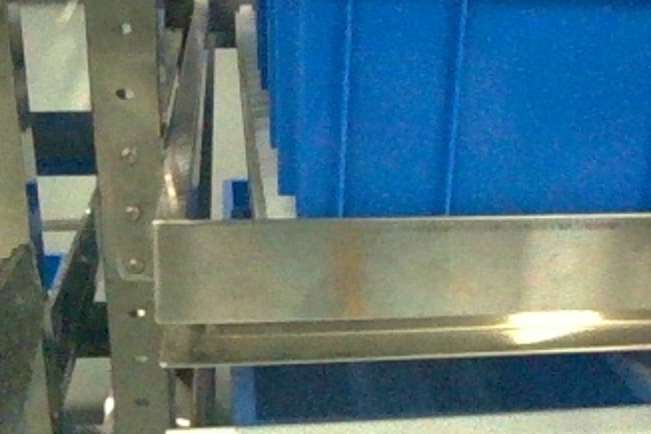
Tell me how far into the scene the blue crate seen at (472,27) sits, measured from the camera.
Around 0.464 m
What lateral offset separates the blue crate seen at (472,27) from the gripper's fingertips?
Right 0.094 m
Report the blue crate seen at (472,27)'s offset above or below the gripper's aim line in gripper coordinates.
Down 0.127 m
